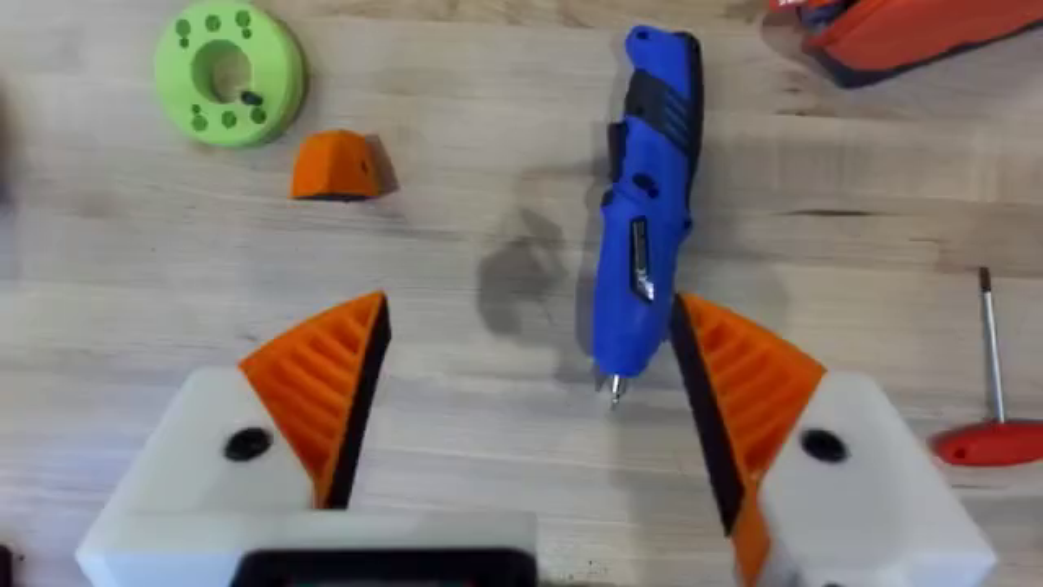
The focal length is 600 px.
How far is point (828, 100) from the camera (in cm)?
36.4
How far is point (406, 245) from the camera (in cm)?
39.1
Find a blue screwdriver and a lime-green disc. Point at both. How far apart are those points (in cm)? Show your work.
Blue screwdriver: pixel (657, 132), depth ≈ 33.6 cm
Lime-green disc: pixel (219, 26), depth ≈ 36.5 cm
Gap across the image ≈ 27.3 cm
Depth gap = 36.5 - 33.6 = 2.9 cm
Distance = sqrt(gap across the image^2 + depth gap^2) = sqrt(27.3^2 + 2.9^2) = 27.5 cm
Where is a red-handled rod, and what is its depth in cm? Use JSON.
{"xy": [998, 442], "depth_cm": 37.1}
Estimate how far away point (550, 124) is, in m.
0.38
